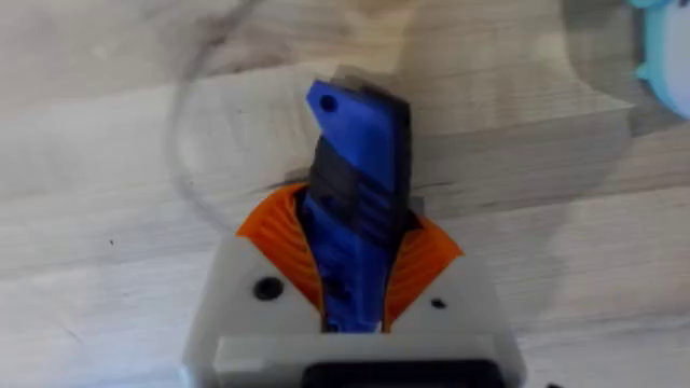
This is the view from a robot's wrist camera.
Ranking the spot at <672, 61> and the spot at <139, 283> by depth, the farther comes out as the spot at <139, 283>.
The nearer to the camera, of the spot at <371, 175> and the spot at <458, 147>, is the spot at <371, 175>.
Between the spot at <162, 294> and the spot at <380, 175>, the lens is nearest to the spot at <380, 175>.
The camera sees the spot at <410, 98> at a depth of 7.7 in.
